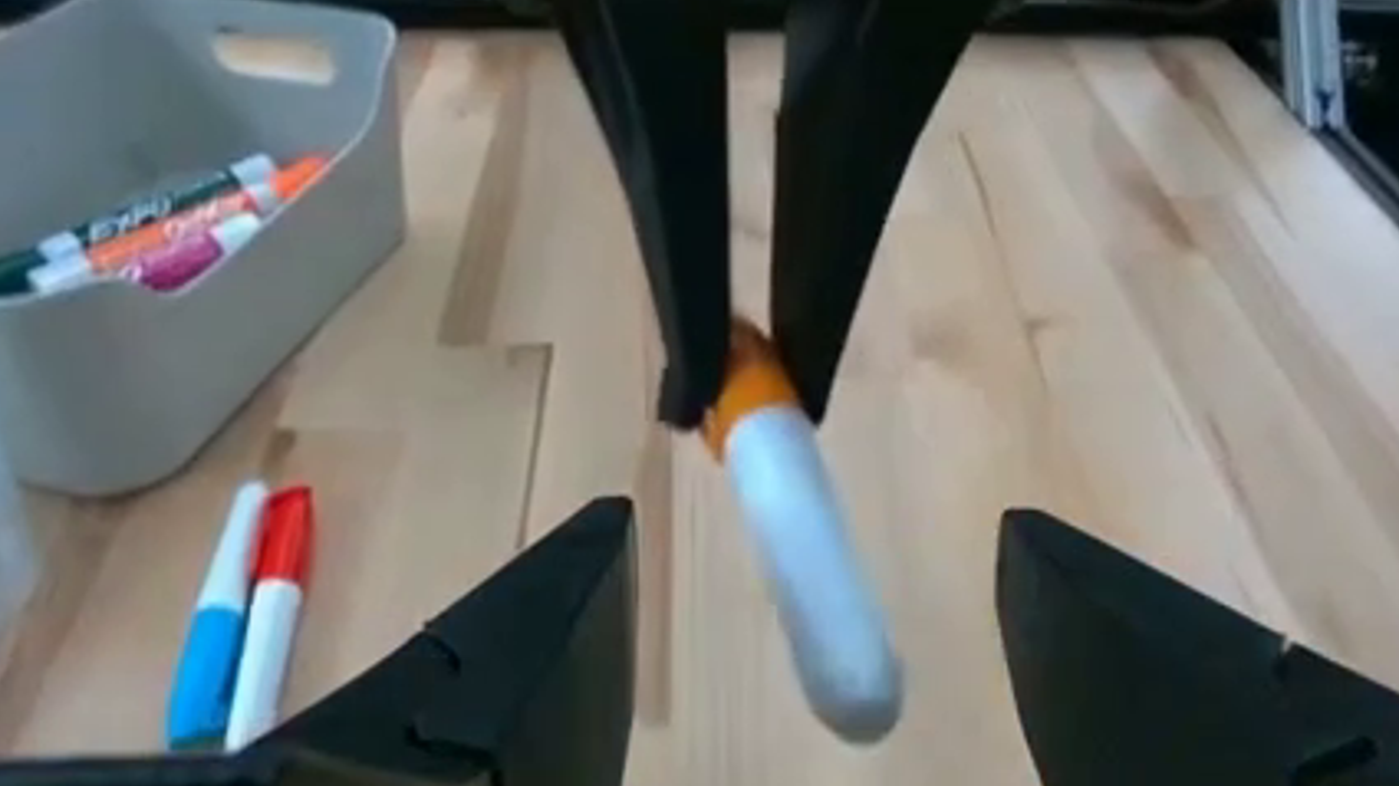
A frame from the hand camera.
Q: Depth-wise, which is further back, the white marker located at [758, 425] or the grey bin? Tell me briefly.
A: The grey bin.
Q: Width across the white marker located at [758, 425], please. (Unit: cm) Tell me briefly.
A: That'd be about 1.1 cm.
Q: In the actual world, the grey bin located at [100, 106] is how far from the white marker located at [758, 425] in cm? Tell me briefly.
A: approx 40.2 cm
